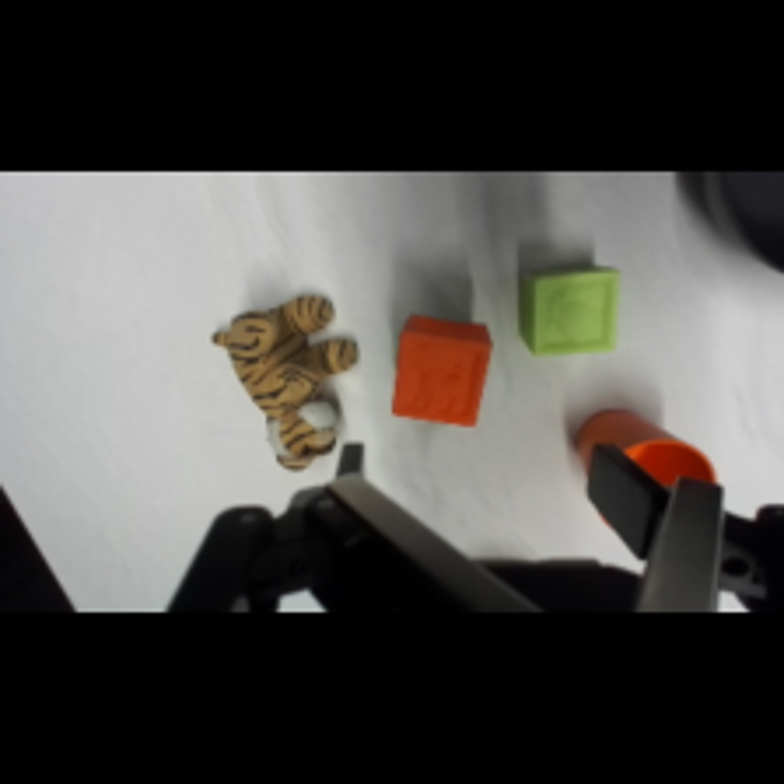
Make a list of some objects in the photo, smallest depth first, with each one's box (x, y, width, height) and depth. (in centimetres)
- green block: [522, 270, 98, 87]; 28.8 cm
- red block: [392, 315, 102, 112]; 29.4 cm
- tiger plush toy: [214, 298, 143, 171]; 31.7 cm
- orange cup: [578, 410, 140, 76]; 33.6 cm

